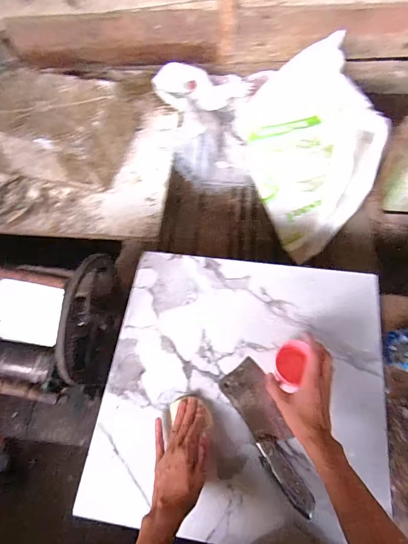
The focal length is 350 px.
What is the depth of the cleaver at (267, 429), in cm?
60.0
